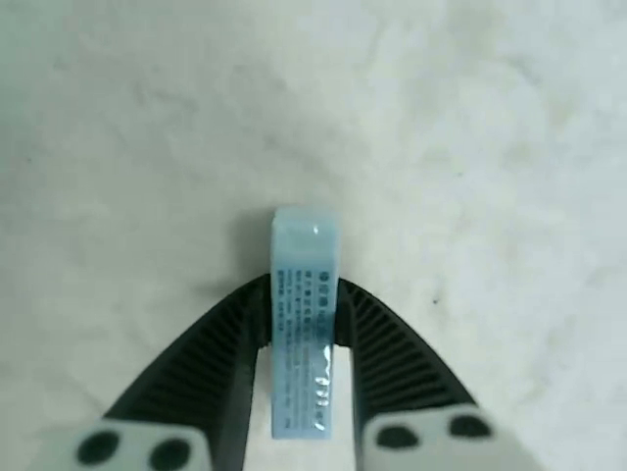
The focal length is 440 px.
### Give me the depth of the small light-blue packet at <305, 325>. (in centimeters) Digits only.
11.9

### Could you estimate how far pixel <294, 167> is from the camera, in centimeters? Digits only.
11.7

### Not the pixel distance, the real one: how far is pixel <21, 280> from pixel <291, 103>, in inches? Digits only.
3.5

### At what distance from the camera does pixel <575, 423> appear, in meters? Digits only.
0.137

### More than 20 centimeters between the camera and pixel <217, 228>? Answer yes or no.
no

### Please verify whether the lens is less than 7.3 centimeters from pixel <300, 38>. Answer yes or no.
no

